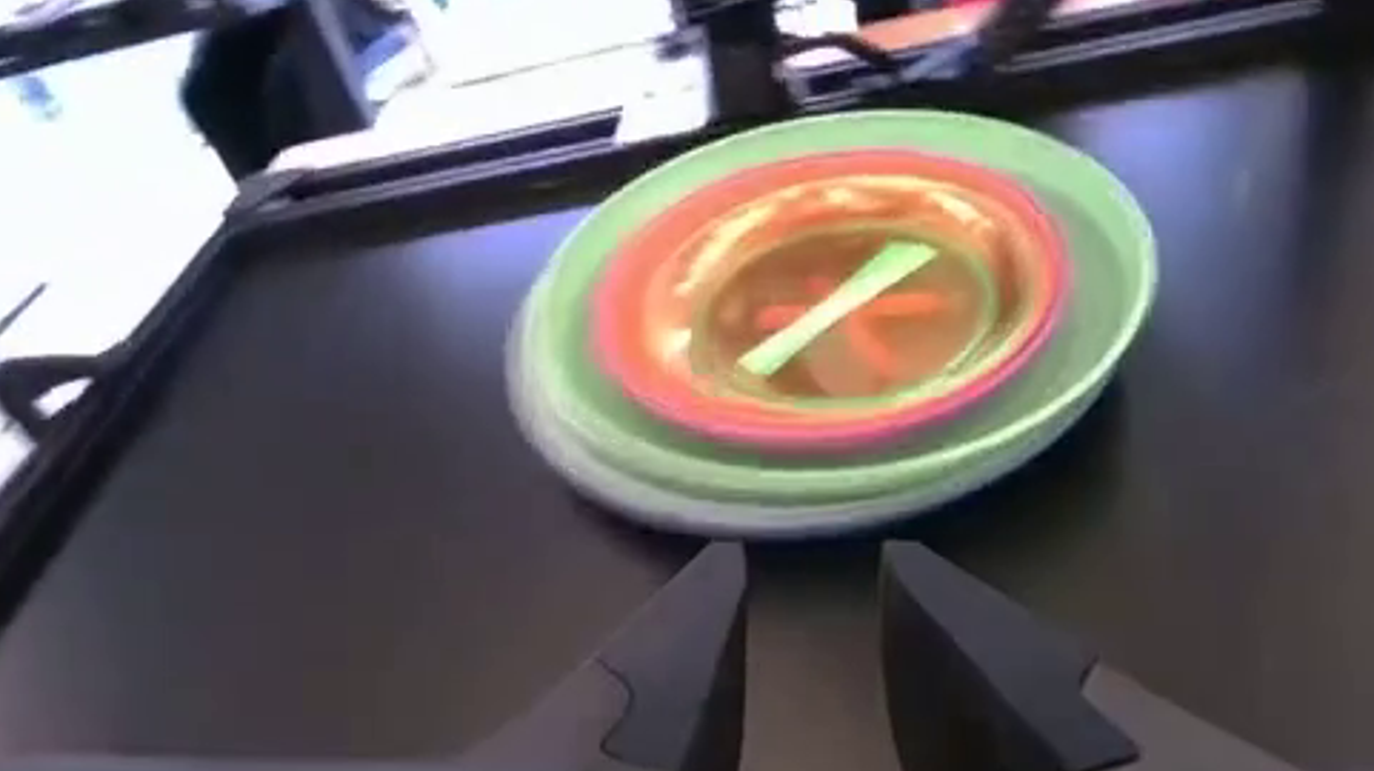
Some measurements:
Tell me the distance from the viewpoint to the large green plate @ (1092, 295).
Close to 36.5 centimeters.
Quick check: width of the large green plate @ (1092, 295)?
25.7 centimeters
